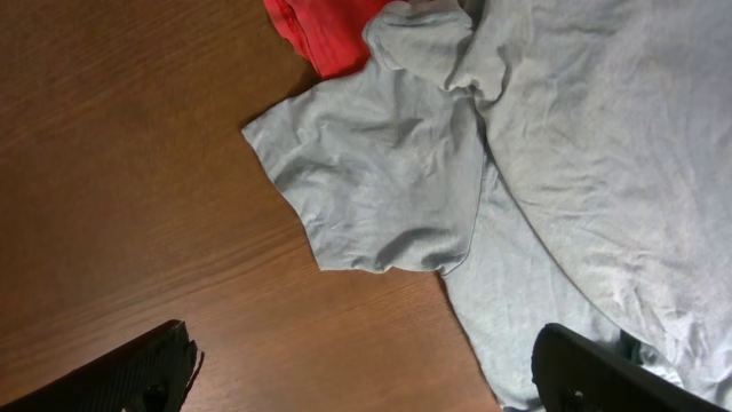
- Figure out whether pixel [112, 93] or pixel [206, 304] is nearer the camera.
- pixel [112, 93]
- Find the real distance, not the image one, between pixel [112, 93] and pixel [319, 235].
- ~19.7 cm
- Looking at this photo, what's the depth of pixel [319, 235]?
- ~31.7 cm
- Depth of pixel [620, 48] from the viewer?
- ~27.3 cm
